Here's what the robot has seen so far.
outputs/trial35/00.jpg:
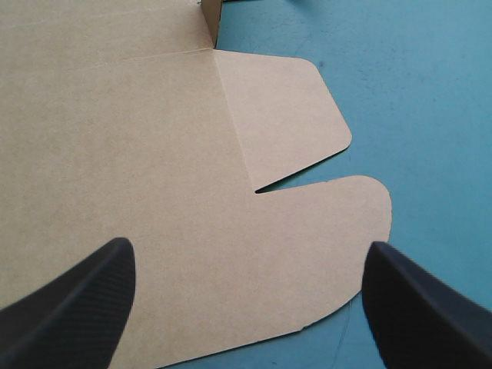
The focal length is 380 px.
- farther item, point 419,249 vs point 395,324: Point 419,249
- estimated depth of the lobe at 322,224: 28.1 cm
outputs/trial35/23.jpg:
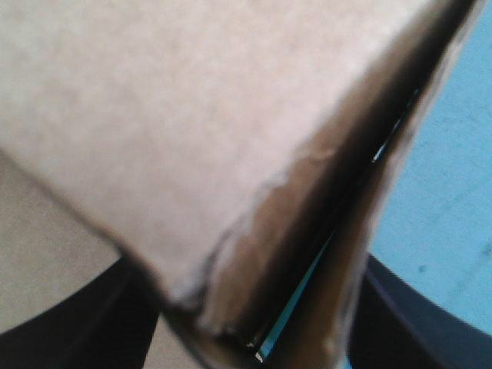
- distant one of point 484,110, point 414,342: Point 484,110
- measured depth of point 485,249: 21.7 cm
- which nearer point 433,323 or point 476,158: Point 433,323
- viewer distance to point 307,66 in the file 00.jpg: 38.9 cm
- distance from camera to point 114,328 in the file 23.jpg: 8.2 cm
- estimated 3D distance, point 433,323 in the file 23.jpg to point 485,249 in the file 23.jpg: 17.4 cm
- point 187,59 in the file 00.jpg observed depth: 39.1 cm
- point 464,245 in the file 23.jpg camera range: 22.0 cm
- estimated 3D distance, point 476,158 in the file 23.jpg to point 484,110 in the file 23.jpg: 3.3 cm
